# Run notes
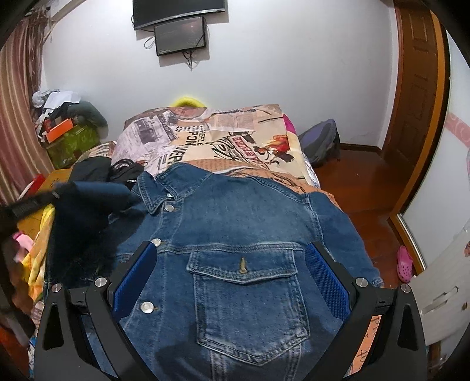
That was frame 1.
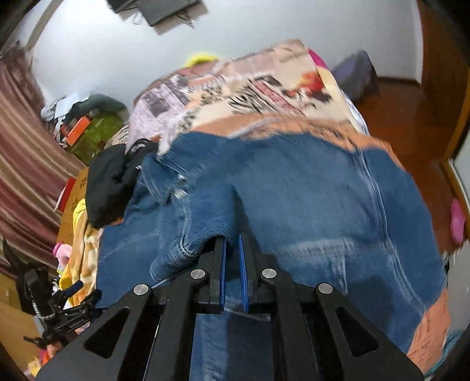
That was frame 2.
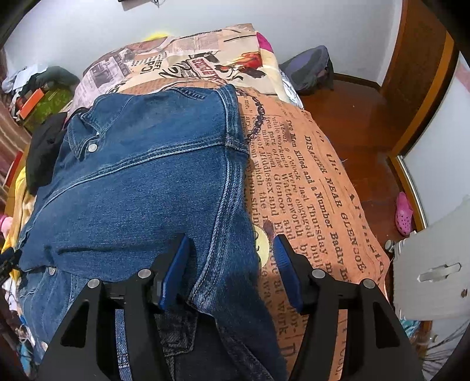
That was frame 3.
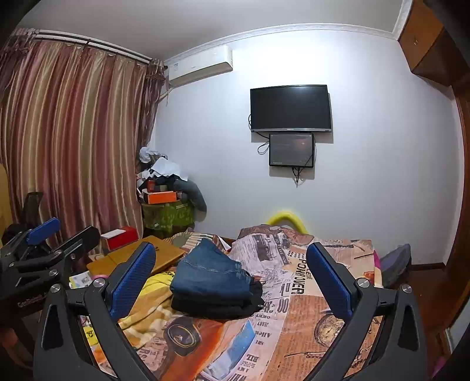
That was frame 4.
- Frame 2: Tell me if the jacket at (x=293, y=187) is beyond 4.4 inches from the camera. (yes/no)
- Yes
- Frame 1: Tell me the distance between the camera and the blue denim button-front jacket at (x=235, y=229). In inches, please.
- Somewhere near 10.9 inches.
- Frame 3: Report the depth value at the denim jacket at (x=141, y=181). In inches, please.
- About 5.6 inches from the camera.
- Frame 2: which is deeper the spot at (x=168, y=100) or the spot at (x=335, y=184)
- The spot at (x=168, y=100) lies farther out.
